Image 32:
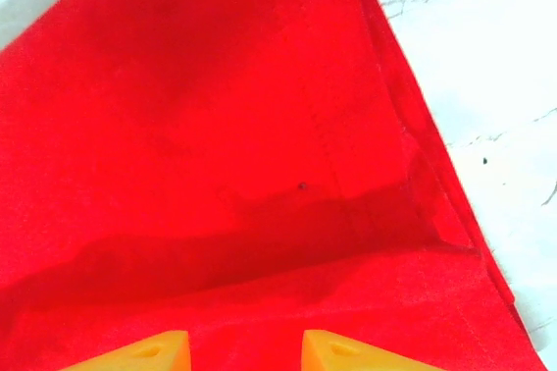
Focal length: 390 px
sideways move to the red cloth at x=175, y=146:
0.02m left
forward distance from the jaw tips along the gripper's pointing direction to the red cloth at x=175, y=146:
0.05m
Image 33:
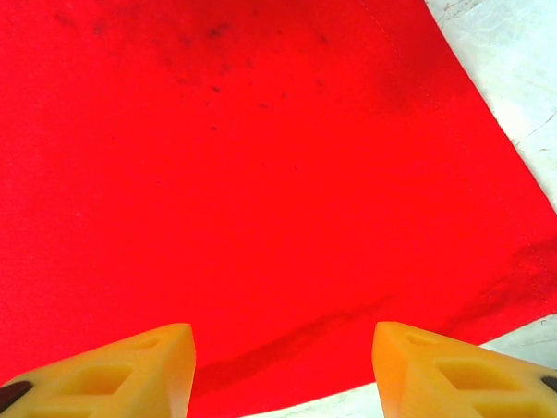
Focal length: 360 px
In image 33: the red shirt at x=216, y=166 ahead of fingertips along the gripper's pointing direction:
0.08m
